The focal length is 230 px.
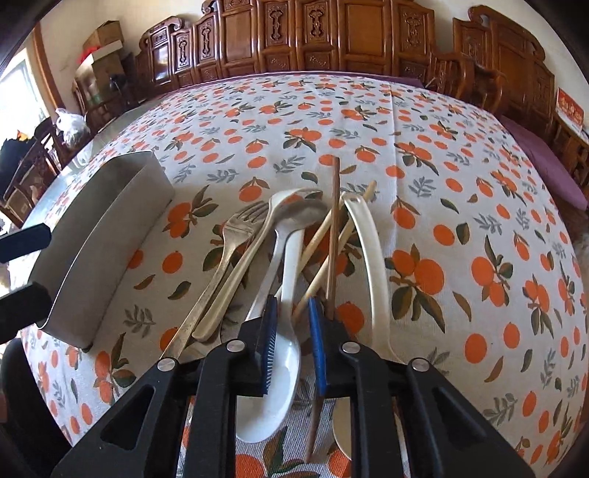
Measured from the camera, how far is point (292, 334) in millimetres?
111

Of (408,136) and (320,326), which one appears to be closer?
(320,326)

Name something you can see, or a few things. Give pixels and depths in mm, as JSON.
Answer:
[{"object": "white spoon", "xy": [284, 294], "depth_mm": 126}, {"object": "fork", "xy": [236, 235], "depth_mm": 160}, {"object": "long white ladle", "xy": [368, 250], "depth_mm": 120}, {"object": "metal spoon", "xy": [302, 213], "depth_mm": 163}]

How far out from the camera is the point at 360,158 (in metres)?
0.219

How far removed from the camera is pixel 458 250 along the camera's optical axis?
14.6cm

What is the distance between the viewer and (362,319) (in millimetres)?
130

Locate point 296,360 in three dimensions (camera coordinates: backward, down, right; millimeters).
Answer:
(-103, 56, 1)

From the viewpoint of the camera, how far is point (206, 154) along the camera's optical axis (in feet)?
0.854

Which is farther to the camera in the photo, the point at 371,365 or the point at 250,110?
the point at 250,110

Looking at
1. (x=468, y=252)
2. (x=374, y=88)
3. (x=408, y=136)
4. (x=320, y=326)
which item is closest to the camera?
(x=320, y=326)

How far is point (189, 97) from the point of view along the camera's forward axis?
0.496m

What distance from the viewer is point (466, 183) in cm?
18.8

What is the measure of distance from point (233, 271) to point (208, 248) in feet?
0.130

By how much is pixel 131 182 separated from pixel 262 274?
0.471 ft

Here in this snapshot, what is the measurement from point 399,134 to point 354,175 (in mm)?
122

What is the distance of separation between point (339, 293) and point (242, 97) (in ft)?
1.460

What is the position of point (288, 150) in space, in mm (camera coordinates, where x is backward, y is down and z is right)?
(-239, -109, -5)
